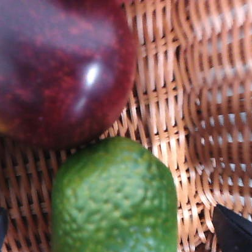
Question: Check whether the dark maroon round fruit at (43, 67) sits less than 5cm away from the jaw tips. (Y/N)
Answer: N

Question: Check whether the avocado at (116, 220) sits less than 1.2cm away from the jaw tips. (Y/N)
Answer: N

